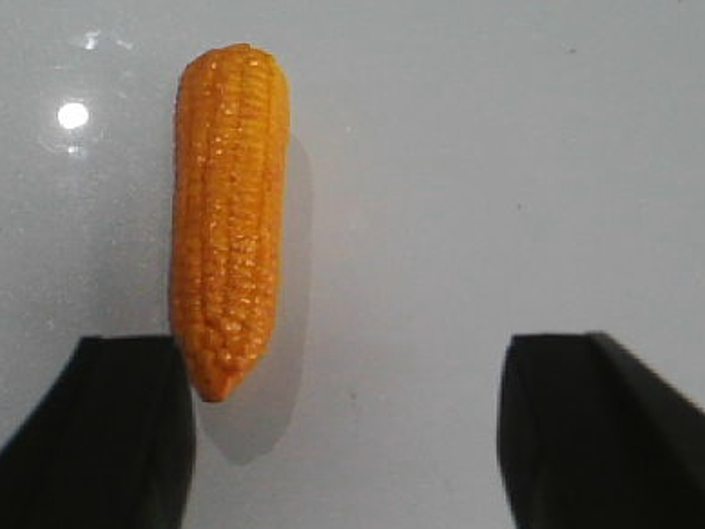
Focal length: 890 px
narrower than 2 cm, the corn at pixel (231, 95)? no
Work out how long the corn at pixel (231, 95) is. 13.3 cm
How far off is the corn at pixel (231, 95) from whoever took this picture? 33.8 cm
